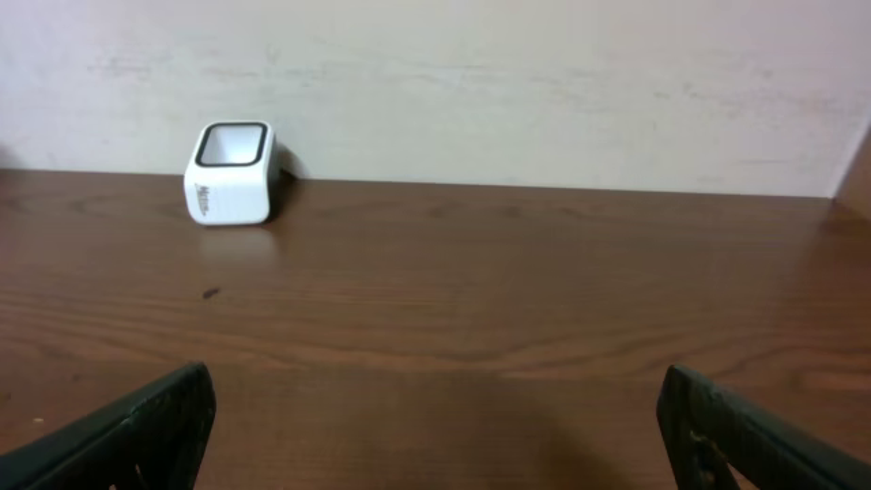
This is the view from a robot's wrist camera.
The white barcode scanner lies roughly 44.6 centimetres from the fingertips.
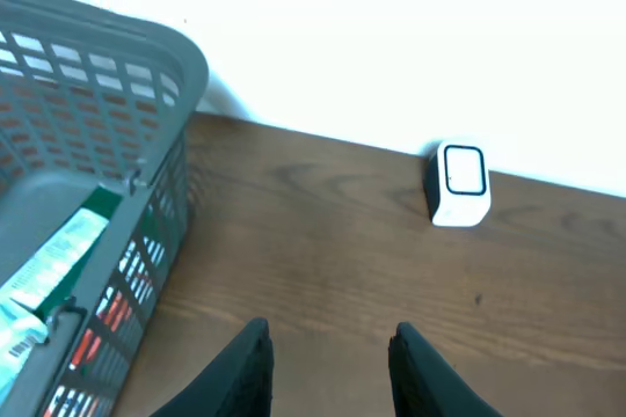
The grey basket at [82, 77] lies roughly 42.1 centimetres from the fingertips.
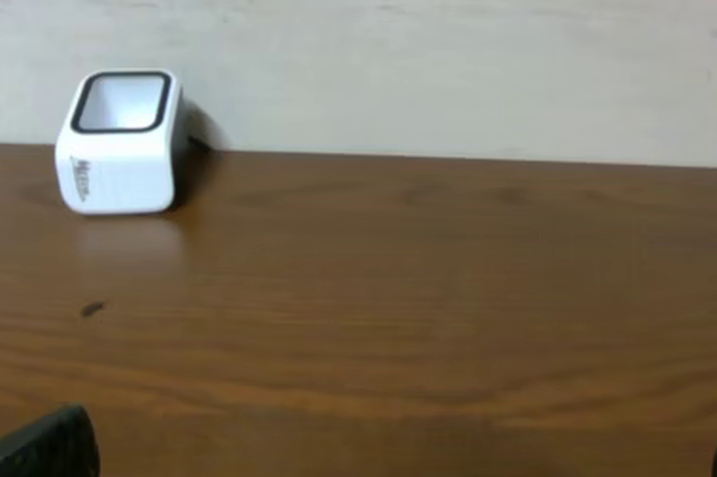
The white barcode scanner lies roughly 44.8 centimetres from the fingertips.
